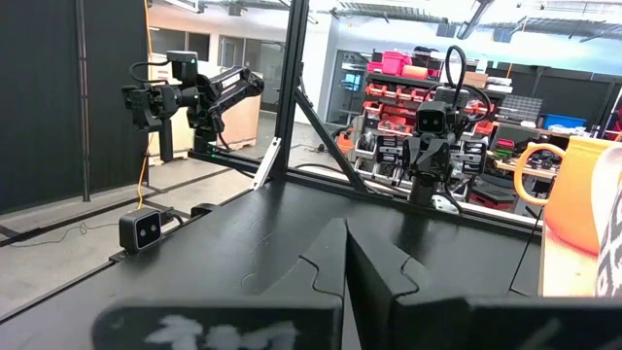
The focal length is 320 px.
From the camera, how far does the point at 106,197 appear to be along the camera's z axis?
2354 millimetres

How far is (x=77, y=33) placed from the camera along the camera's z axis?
77.65 inches

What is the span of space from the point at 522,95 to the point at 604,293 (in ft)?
12.653

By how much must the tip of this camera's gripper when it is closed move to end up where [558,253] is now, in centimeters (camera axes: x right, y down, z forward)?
(18.6, 4.4, 13.8)

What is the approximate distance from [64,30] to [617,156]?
2.582 metres

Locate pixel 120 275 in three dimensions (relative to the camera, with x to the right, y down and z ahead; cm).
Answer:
(-23.1, 12.0, 37.0)

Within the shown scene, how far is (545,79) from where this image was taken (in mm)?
3212

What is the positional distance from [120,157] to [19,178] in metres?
0.630

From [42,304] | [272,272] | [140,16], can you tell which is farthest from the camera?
[140,16]

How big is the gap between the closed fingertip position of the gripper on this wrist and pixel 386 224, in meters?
0.525

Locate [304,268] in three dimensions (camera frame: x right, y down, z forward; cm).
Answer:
(-0.2, 2.0, 6.7)

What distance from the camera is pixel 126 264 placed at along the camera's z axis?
39.1 centimetres

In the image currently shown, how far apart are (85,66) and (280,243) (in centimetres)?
229.0

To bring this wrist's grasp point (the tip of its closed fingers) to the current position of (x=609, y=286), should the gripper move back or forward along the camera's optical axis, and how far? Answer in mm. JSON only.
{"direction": "forward", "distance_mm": 59}

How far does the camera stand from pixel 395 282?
0.203 feet

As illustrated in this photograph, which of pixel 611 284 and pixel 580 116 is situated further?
pixel 580 116

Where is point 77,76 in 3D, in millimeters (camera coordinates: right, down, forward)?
(-1548, -648, 2026)

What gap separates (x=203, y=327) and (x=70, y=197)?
8.896ft

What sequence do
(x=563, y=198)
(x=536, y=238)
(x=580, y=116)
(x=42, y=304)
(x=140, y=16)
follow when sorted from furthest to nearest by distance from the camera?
(x=580, y=116), (x=140, y=16), (x=536, y=238), (x=42, y=304), (x=563, y=198)

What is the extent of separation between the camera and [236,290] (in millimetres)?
379

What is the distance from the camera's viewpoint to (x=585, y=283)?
205mm

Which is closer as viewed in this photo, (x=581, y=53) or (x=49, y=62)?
(x=49, y=62)

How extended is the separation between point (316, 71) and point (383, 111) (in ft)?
8.686

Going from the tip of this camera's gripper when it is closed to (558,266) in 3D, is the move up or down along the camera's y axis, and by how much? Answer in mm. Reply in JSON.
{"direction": "down", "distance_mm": 48}

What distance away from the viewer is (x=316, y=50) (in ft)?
14.543

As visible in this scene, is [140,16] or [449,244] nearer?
[449,244]

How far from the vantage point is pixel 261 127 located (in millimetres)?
3744
